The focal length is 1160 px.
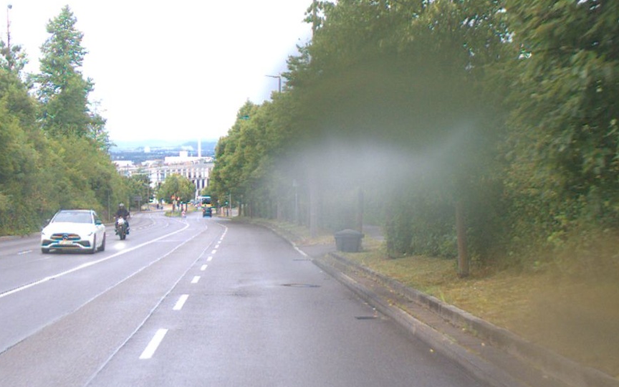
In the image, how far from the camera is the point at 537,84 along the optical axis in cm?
926

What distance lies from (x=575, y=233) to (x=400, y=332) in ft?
8.53

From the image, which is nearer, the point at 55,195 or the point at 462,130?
the point at 462,130

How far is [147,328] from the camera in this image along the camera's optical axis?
49.7 ft

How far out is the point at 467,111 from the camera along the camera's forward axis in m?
19.4

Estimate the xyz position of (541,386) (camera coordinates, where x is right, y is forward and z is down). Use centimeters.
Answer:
(192, 963, 152)

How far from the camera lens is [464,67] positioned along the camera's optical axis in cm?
1984

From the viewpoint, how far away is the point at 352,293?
22.2 metres

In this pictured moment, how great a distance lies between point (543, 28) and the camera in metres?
8.98

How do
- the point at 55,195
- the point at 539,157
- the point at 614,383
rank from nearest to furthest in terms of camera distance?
the point at 614,383 < the point at 539,157 < the point at 55,195

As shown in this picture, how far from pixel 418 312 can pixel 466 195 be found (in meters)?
2.74

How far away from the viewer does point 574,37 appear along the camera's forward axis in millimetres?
9764

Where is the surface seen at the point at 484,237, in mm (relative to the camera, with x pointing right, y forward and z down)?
(3192, 21241, 773)

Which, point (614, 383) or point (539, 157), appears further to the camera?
point (539, 157)

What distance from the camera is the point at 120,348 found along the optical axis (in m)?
12.9

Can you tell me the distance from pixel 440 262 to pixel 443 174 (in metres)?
6.20

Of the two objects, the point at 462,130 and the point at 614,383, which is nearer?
the point at 614,383

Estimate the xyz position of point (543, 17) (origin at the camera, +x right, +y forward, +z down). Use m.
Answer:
(1.87, 9.36, -1.34)

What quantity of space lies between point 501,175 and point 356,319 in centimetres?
319

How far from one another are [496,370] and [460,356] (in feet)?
4.35

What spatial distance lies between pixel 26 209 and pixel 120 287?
1564 inches

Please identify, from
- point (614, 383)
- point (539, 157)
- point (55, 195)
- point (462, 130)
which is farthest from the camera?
point (55, 195)

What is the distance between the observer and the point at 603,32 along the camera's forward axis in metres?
8.85
